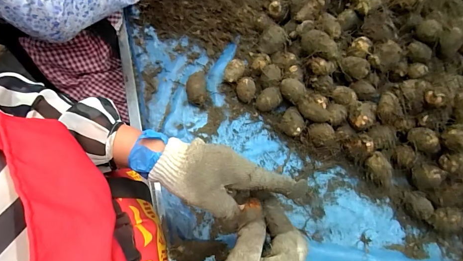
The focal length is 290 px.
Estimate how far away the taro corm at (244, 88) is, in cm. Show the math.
Edge pixels: (246, 76), (246, 103)
Actual span ≈ 4.9 cm
Span in the image = 103 − 76 = 27 px
Distance from the camera = focal length × actual span / span in the image = 290 × 4.9 / 27 = 52.6 cm
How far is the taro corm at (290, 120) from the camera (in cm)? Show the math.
Edge pixels: (297, 110), (284, 133)
Actual span ≈ 4.6 cm
Span in the image = √((297 − 284)² + (133 − 110)²) = 26 px
Distance from the camera = focal length × actual span / span in the image = 290 × 4.6 / 26 = 51.3 cm
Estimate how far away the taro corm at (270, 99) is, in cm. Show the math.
Edge pixels: (255, 99), (282, 99)
Actual span ≈ 4.9 cm
Span in the image = 282 − 255 = 27 px
Distance from the camera = focal length × actual span / span in the image = 290 × 4.9 / 27 = 52.6 cm
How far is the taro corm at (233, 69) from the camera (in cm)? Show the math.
Edge pixels: (234, 58), (234, 82)
Actual span ≈ 4.6 cm
Span in the image = 82 − 58 = 24 px
Distance from the camera = focal length × actual span / span in the image = 290 × 4.6 / 24 = 55.6 cm
